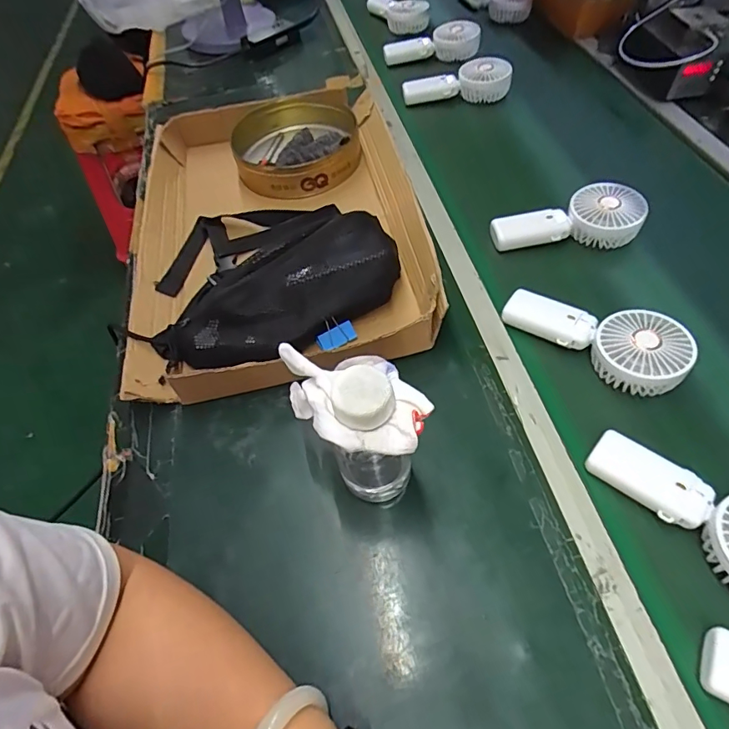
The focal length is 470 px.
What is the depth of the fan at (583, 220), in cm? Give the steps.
Edges: (492, 220), (648, 215)
True size: about 19.8 cm
Size in pixels = sqrt((648 - 492)^2 + (220 - 215)^2) = 156 px
Distance = focal length * true size / size in pixels = 470 * 19.8 / 156 = 59.7 cm
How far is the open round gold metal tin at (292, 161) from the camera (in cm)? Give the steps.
Edges: (231, 148), (361, 148)
True size: about 19.8 cm
Size in pixels = 361 - 231 = 130 px
Distance = focal length * true size / size in pixels = 470 * 19.8 / 130 = 71.6 cm
